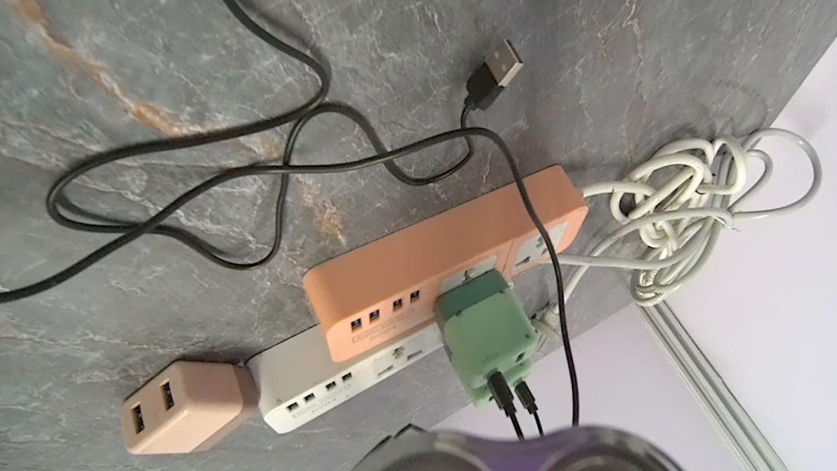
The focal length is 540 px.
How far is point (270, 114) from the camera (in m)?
0.18
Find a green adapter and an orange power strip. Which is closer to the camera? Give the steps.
Green adapter: pixel (478, 313), depth ≈ 28.8 cm
Orange power strip: pixel (373, 293), depth ≈ 26.1 cm
Comparison: 26.1 < 28.8
Closer to the camera: orange power strip
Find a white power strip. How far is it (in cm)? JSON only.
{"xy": [304, 382], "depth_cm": 29.5}
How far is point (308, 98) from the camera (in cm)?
18.3
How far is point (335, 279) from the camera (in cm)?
26.1
